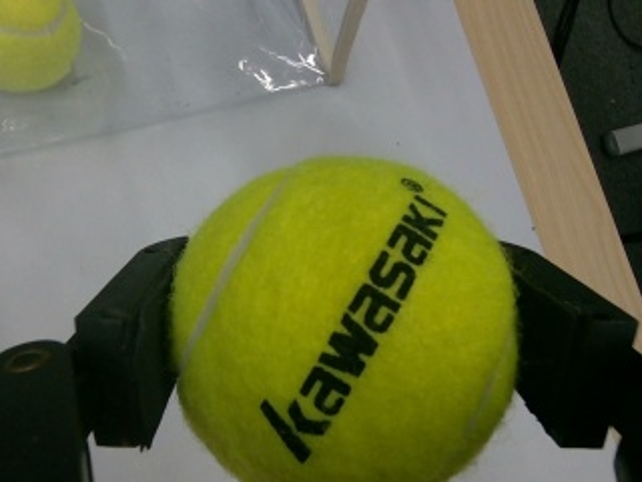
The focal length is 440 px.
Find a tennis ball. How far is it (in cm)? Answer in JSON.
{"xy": [346, 354], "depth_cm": 6.3}
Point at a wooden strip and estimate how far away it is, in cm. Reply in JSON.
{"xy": [508, 41], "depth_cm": 35.9}
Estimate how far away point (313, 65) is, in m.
0.295
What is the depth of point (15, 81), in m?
0.216
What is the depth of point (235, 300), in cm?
6.8
